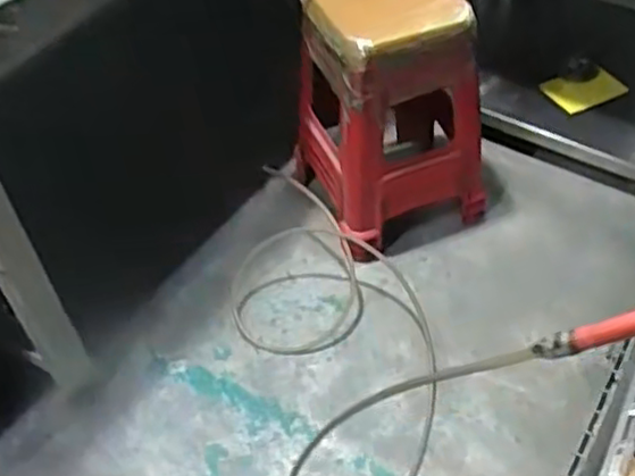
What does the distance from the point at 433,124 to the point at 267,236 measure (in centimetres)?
57.6

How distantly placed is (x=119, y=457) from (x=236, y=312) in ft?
1.234

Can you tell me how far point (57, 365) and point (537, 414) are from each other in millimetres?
944

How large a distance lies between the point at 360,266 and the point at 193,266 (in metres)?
0.380

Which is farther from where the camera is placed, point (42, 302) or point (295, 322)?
point (295, 322)

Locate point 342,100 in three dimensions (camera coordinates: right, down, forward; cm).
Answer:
(5.5, -26.7, 152.2)

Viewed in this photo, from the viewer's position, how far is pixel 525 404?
1.525 metres

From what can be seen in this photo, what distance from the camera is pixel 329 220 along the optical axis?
64.38 inches

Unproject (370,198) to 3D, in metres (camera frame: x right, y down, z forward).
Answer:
(0.119, -0.084, 1.631)

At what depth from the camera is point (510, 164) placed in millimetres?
1869

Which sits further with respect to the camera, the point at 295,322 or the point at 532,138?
the point at 532,138

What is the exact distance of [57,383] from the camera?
149.0 centimetres

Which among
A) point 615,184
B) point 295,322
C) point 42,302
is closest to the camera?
point 42,302

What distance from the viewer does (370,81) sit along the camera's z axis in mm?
1475

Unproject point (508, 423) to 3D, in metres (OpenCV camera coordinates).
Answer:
(0.404, 0.391, 1.532)

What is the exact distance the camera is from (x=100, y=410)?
1.470 meters

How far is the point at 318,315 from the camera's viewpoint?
5.383 ft

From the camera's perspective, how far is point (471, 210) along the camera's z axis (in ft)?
5.857

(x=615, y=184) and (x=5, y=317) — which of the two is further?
(x=615, y=184)

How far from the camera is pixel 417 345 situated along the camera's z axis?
1499 mm

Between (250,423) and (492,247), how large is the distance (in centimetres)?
70.0

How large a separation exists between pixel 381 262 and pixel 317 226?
6.91 inches

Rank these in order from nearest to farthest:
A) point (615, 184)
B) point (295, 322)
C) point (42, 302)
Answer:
point (42, 302) → point (295, 322) → point (615, 184)
